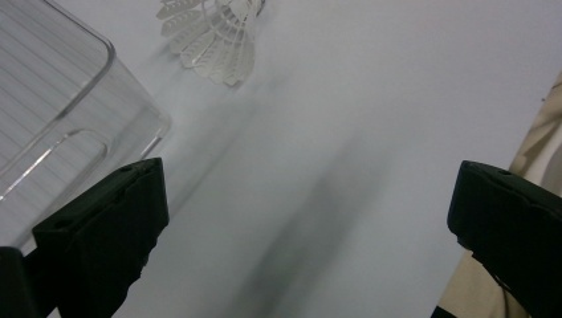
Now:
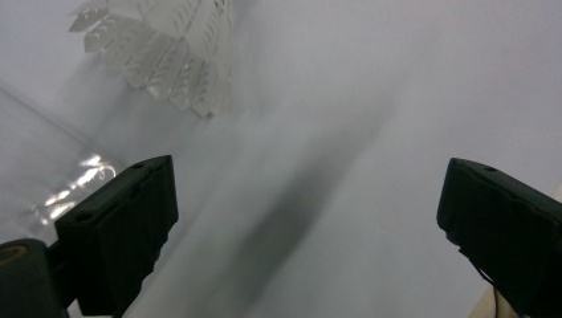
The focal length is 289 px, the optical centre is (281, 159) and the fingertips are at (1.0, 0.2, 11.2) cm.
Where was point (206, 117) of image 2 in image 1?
[234, 85]
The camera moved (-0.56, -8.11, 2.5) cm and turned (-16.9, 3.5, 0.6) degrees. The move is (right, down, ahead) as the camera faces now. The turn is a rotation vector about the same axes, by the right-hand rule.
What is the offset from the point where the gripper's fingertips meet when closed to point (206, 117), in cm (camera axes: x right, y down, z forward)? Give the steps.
Same point in image 1: (234, 85)
Lens distortion: small
With the camera's turn undone = (234, 85) rotated by (16.9, -3.5, -0.6) degrees = (207, -18)
Parallax in y = -18 - 117 = -135 px
Pixels from centre = -18 - 159 = -177 px
Depth = (focal length * move down - pixels from centre * move ahead) / parallax = (289 * (-8.11) - (-177) * 2.5) / (-135) = (-2343.79 - (-442.5)) / (-135) = -1901.29 / (-135) = 14.1 cm
Right of the camera = (x - centre x) * depth / focal length = (206 - 281) * 14.1 / 289 = -3.7 cm
Down from the camera = (y - centre y) * depth / focal length = (117 - 159) * 14.1 / 289 = -2.0 cm
From the fingertips = (right, down, depth) - fingertips = (-3.7, -2.0, 14.1) - (1.0, 0.2, 11.2) = (-4.7, -2.2, 2.9) cm
Between the fingers? no
